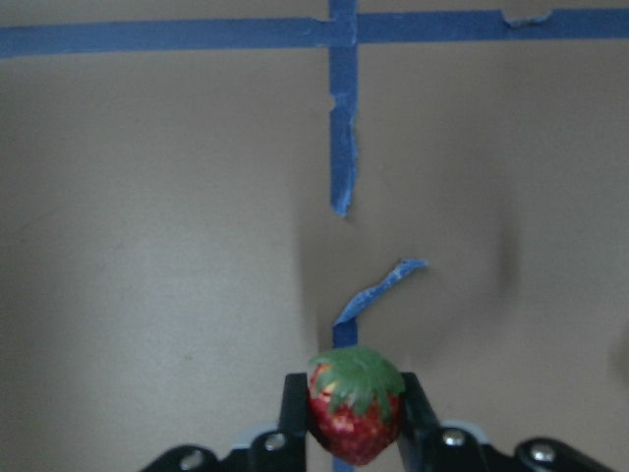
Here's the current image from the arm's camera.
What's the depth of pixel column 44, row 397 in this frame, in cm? approx. 17.6 centimeters
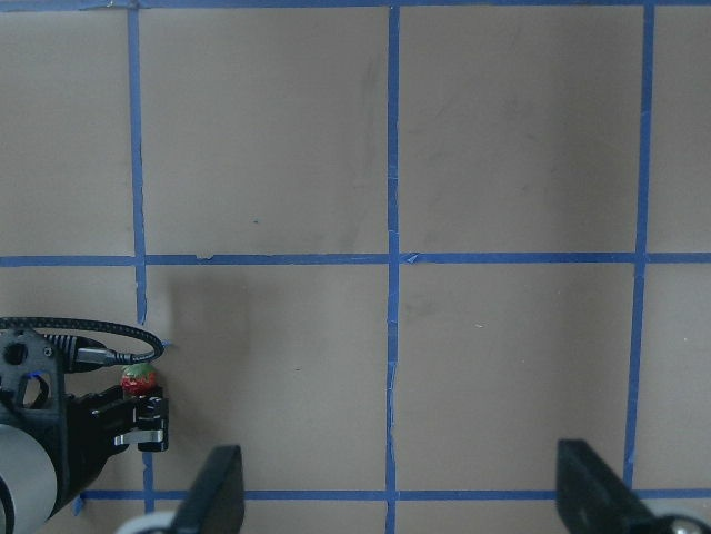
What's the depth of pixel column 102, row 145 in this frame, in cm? approx. 48.9 centimeters
